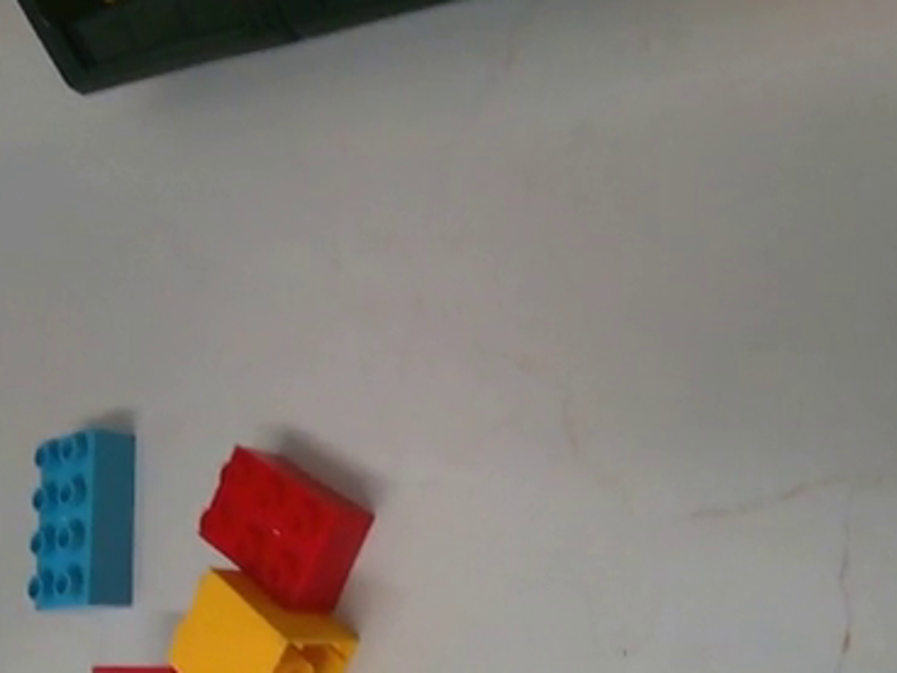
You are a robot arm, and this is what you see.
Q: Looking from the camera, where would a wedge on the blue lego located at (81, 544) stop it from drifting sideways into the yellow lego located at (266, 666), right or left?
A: Right.
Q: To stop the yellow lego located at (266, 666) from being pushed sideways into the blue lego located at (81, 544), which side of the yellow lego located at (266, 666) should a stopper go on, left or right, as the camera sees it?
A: Left.
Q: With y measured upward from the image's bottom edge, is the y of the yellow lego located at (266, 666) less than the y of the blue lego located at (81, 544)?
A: Yes.
